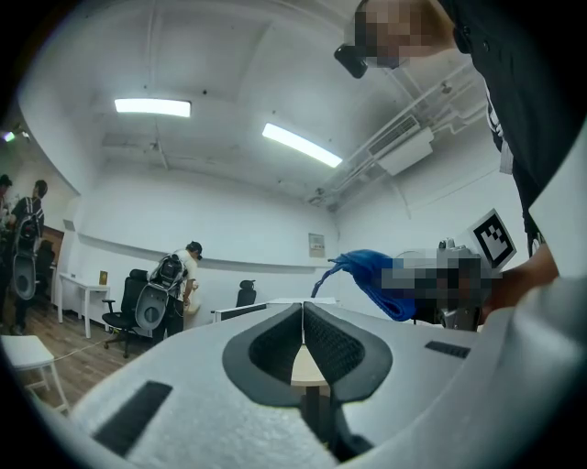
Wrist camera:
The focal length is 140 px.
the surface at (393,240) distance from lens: 2.23 m
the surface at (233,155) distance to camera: 2.24 m
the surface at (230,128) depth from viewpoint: 1.76 m
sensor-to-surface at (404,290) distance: 0.13 m
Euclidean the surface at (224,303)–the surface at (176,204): 1.90 m
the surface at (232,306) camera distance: 2.03 m
